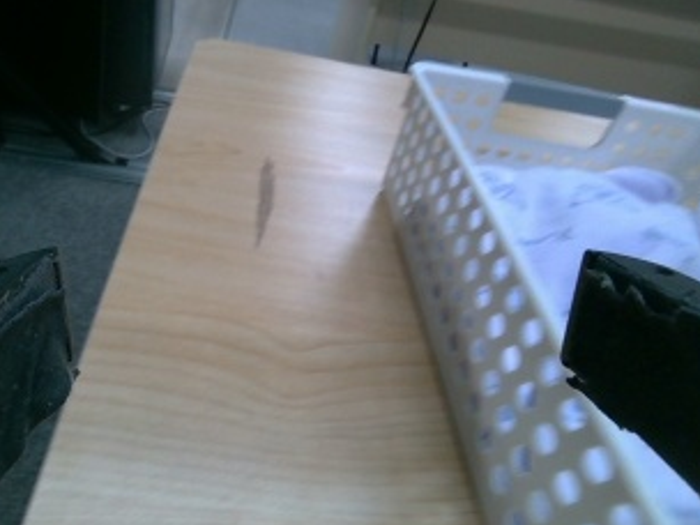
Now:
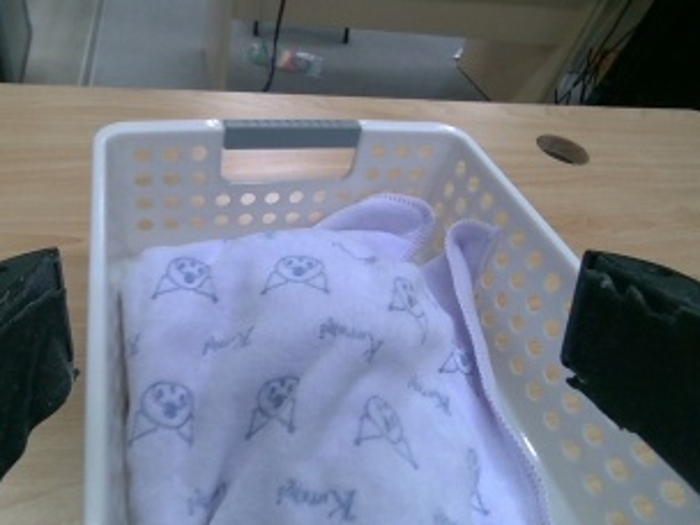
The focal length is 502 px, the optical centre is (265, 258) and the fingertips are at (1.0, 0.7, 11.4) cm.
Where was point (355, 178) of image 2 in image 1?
[602, 150]
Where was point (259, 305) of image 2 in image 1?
[570, 213]
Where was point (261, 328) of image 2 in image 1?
[580, 228]
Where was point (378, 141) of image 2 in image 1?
[636, 117]
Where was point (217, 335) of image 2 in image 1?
[526, 235]
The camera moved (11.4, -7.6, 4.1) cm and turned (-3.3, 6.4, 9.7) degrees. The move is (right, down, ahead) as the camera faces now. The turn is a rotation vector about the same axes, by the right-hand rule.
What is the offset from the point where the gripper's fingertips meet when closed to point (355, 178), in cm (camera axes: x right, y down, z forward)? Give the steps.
Match in image 1: (602, 150)
Lens distortion: small
With the camera's turn undone = (602, 150) rotated by (3.3, -6.4, -9.7) degrees = (507, 79)
Disparity in x = 507 - 355 = 152 px
Pixels from centre = 507 - 265 = 242 px
Depth = (focal length × move right - pixels from centre × move ahead) / disparity = (502 × 11.4 - 242 × 4.1) / 152 = (5722.8 - 992.2) / 152 = 4730.6 / 152 = 31.1 cm
Right of the camera = (x - centre x) × depth / focal length = (355 - 265) × 31.1 / 502 = 5.6 cm
Down from the camera = (y - centre y) × depth / focal length = (178 - 258) × 31.1 / 502 = -5.0 cm
From the fingertips = (right, down, depth) - fingertips = (5.6, -5.0, 31.1) - (1.0, 0.7, 11.4) = (4.6, -5.7, 19.7) cm
Between the fingers? no
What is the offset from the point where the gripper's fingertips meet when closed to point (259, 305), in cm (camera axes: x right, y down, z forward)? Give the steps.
Match in image 1: (570, 213)
Lens distortion: small
With the camera's turn undone = (570, 213) rotated by (3.3, -6.4, -9.7) degrees = (487, 143)
Disparity in x = 487 - 259 = 228 px
Pixels from centre = 487 - 265 = 222 px
Depth = (focal length × move right - pixels from centre × move ahead) / disparity = (502 × 11.4 - 222 × 4.1) / 228 = (5722.8 - 910.2) / 228 = 4812.6 / 228 = 21.1 cm
Right of the camera = (x - centre x) × depth / focal length = (259 - 265) × 21.1 / 502 = -0.3 cm
Down from the camera = (y - centre y) × depth / focal length = (305 - 258) × 21.1 / 502 = 2.0 cm
From the fingertips = (right, down, depth) - fingertips = (-0.3, 2.0, 21.1) - (1.0, 0.7, 11.4) = (-1.3, 1.3, 9.7) cm
Between the fingers? no
